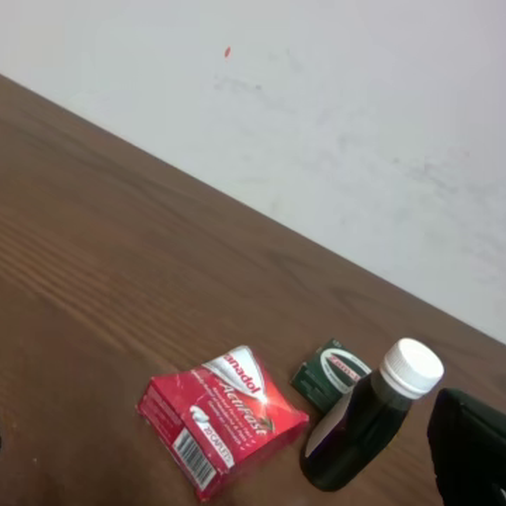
- Would the green packet located at <329, 373> survive a crop that discards the left half of the image?
- Yes.
- If the photo is flipped horizontally, on which side of the green packet located at <329, 373> would the white cap located at <411, 367> appear: right or left?
- Left.
- Suppose the arm on whichever side of the frame is closer handles the white cap located at <411, 367>. Is that the right-side arm?
- Yes.
